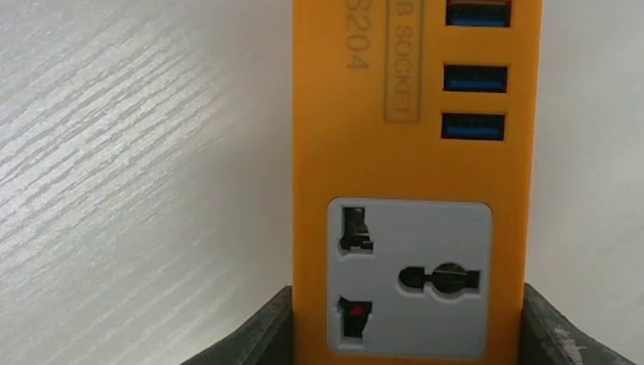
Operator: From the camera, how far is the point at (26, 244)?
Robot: about 0.153m
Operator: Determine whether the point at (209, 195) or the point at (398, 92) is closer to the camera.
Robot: the point at (398, 92)
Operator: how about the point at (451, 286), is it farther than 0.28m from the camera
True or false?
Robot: false
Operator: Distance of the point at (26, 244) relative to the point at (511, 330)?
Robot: about 0.117m
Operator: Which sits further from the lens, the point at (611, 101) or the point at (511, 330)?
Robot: the point at (611, 101)
